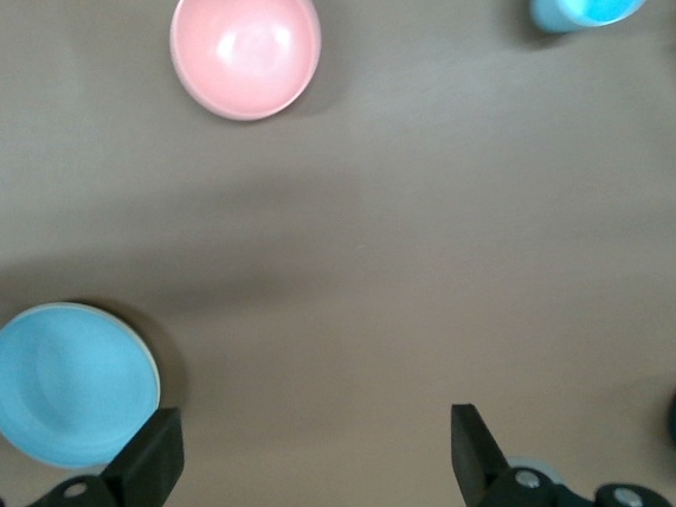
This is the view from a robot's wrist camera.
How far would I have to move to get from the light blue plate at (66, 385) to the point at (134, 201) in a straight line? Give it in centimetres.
23.7 cm
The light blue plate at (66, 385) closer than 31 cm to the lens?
No
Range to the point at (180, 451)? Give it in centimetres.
15.0 cm
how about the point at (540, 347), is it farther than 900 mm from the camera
No
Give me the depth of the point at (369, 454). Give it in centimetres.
58.3 cm
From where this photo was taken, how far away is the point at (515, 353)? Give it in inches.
21.3 in
